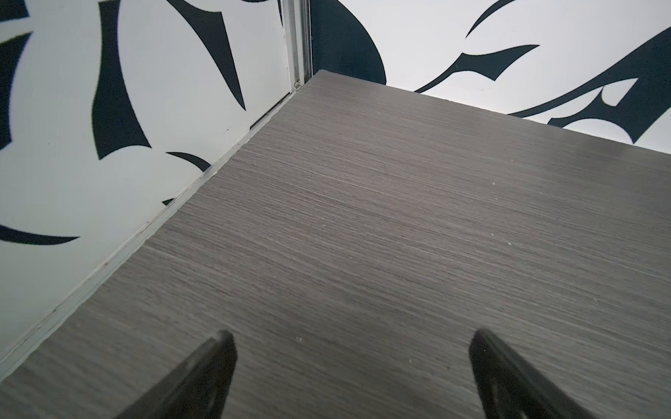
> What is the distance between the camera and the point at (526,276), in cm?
The depth is 19.2 cm.
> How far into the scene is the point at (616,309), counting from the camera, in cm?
17.6 cm, roughly.
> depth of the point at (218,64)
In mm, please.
Looks like 291 mm.
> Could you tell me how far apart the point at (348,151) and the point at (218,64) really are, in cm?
Somewhere around 17.9 cm.
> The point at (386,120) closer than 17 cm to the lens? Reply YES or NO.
NO
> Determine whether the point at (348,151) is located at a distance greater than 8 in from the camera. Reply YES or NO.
YES
